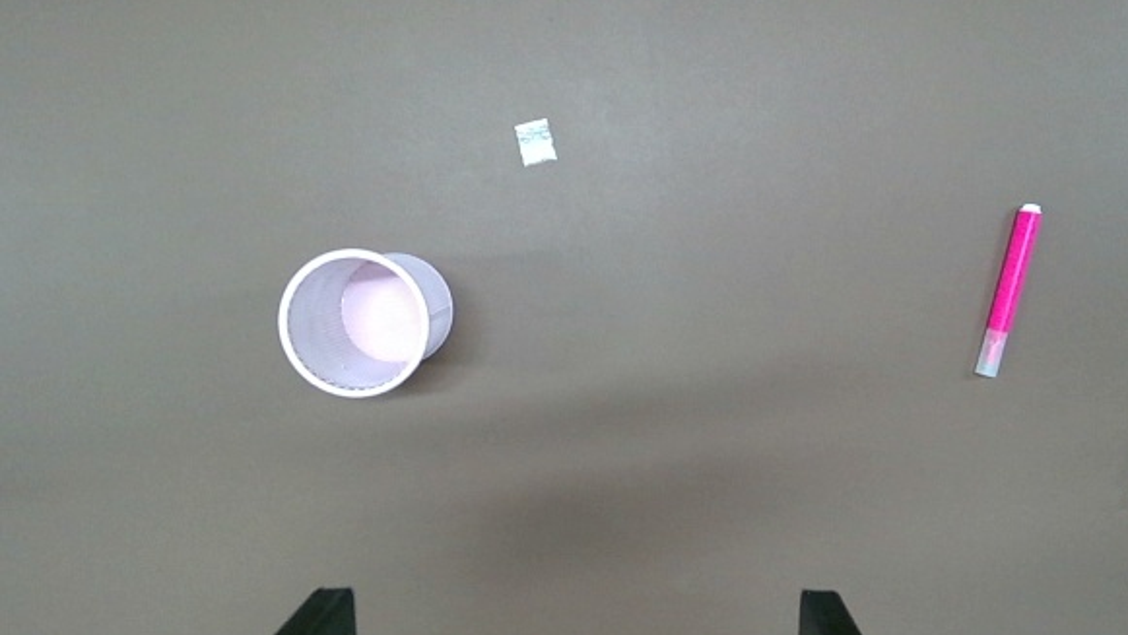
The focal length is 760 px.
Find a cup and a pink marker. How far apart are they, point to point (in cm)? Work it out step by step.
Cup: pixel (364, 315), depth ≈ 53.9 cm
Pink marker: pixel (1029, 216), depth ≈ 55.6 cm
Offset across the image ≈ 49.4 cm
Depth offset = 55.6 − 53.9 = 1.7 cm
Straight-line distance = √(offset across the image² + depth offset²) = √(49.4² + 1.7²) = 49.4 cm
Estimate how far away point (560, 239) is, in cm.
54.9
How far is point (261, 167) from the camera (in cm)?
53.2
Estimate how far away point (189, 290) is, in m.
0.539
